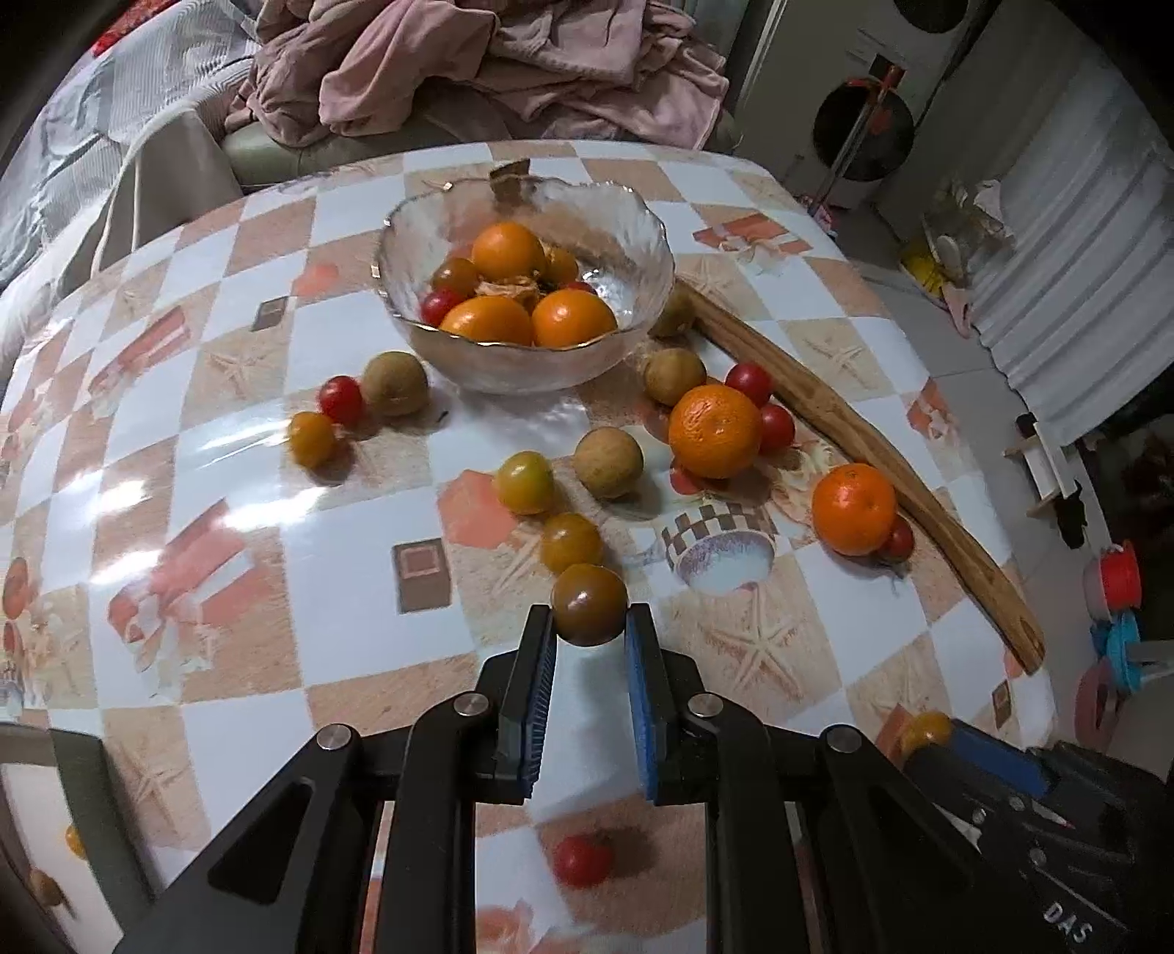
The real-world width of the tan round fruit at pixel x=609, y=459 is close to 24mm.
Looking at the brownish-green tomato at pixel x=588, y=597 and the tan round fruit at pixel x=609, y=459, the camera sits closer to the brownish-green tomato.
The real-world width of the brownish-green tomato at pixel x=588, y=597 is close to 20mm.
